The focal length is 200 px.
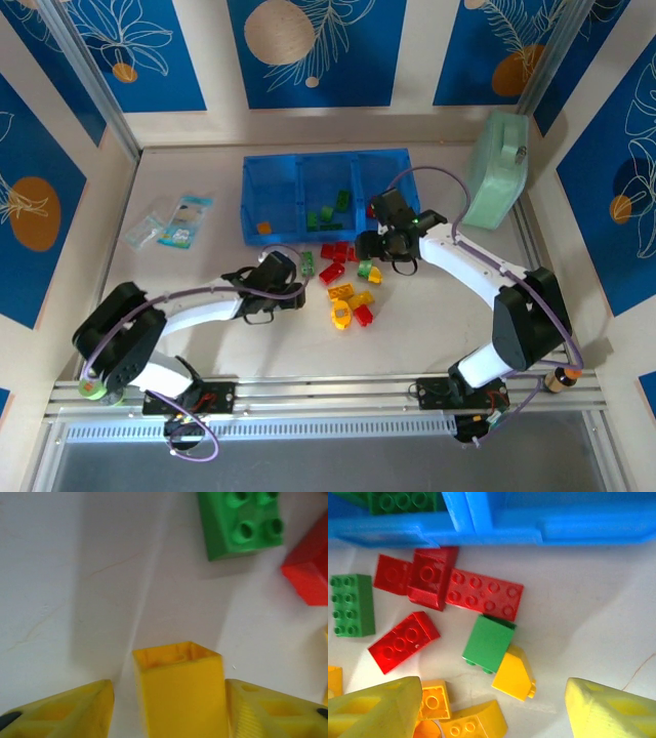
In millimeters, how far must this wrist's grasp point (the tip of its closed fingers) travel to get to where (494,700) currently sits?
113

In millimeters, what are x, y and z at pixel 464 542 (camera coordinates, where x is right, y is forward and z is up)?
(-20, 154, 55)

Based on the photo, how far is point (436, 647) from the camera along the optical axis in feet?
0.67

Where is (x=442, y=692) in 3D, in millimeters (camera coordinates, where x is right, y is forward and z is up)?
(-44, 184, -72)

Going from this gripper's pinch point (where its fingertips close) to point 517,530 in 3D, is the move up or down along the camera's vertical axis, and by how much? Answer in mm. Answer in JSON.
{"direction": "up", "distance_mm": 86}

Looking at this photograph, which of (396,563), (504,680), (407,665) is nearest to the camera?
(504,680)

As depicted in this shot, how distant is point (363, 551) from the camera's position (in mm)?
213

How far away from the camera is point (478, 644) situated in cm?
16.2

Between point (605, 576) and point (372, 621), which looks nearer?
point (605, 576)

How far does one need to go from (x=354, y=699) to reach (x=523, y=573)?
0.494ft

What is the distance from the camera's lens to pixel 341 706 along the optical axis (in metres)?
0.07

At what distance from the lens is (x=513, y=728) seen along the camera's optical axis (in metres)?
0.20

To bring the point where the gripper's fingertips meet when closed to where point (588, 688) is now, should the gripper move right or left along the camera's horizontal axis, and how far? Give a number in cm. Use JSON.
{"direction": "right", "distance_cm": 3.7}

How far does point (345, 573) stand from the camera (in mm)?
220

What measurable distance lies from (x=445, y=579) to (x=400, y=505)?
0.07 m

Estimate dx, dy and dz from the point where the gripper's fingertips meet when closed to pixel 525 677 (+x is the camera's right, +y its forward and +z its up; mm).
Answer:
(26, 63, -15)

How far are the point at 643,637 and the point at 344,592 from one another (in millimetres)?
277

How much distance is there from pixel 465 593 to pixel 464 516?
0.218ft

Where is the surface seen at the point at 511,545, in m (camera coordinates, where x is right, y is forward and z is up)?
(0.018, 0.180, 0.062)

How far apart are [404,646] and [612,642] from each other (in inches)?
7.31

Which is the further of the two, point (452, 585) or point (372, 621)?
point (372, 621)

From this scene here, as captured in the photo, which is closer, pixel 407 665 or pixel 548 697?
pixel 548 697

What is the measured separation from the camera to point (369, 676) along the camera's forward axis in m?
0.23

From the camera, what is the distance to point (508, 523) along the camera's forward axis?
0.12 meters

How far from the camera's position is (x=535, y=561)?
17.8 cm

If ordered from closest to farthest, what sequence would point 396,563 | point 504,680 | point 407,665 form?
point 504,680, point 396,563, point 407,665

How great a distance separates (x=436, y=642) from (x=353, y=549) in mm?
136
